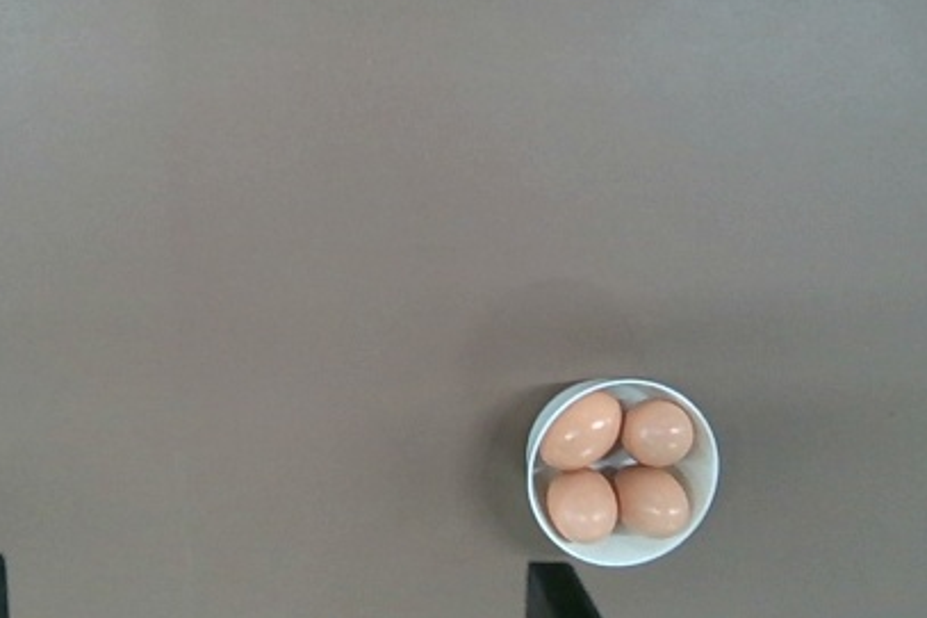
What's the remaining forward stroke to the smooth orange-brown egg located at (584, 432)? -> 363 mm.
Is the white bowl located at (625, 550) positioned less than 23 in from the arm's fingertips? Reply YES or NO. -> YES.
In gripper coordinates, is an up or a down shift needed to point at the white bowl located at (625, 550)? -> Down.
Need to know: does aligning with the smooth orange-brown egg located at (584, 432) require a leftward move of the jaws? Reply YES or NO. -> NO.
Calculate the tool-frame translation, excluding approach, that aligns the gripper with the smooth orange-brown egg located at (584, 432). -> 167 mm right, 88 mm down.
